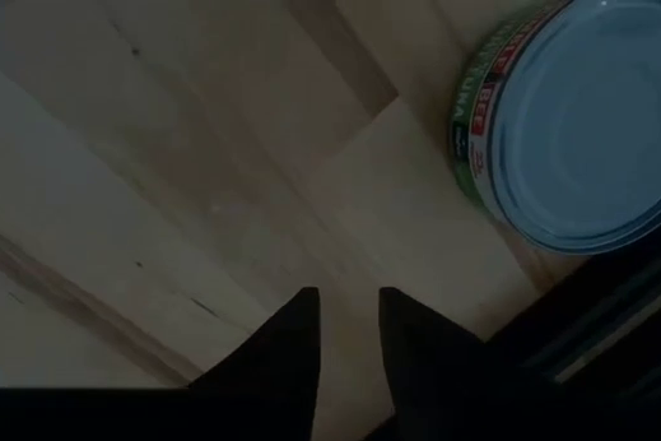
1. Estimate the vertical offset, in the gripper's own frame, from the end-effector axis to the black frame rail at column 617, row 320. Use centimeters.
Down 3.8 cm
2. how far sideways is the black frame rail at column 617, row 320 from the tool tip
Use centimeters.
Right 11.5 cm
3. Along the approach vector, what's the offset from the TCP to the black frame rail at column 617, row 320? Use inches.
2.0 in
